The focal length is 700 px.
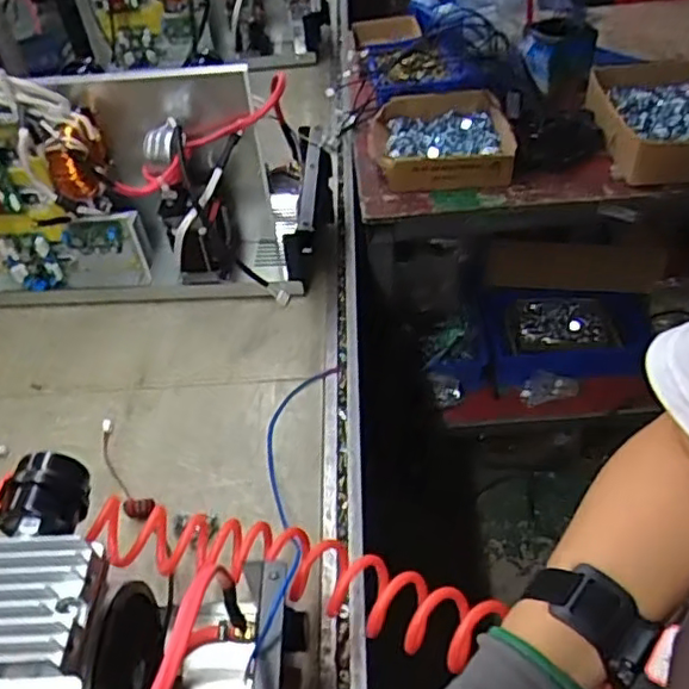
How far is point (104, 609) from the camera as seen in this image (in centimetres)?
47.1

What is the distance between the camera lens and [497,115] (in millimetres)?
1091

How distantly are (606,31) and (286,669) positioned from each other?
1.266 metres

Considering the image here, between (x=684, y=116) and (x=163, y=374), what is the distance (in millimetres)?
832

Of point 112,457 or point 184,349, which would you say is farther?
point 184,349

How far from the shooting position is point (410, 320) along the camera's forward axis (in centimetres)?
139.2

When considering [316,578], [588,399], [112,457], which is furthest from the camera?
[588,399]

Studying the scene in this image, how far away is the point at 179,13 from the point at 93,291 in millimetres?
686

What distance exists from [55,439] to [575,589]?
0.616 meters

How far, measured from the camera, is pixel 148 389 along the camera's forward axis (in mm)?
834

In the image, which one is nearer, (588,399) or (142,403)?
(142,403)

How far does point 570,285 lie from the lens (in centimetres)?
142.5

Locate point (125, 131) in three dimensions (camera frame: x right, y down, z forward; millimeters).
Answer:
(-291, -283, 925)

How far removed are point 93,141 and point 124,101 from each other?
69 millimetres

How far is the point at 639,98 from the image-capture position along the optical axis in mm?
1073

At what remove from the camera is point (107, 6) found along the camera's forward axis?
1.328 meters

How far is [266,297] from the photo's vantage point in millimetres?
908

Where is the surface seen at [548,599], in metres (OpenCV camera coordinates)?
(0.112, 0.139, 0.380)

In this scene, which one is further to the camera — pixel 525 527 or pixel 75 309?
pixel 525 527

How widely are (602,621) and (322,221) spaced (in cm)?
70.4

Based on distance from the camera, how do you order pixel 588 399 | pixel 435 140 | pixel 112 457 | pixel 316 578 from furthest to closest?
pixel 588 399, pixel 435 140, pixel 112 457, pixel 316 578

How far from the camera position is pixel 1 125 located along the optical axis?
0.801 m

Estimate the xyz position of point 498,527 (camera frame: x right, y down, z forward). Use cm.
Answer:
(32.0, 38.0, 144.4)
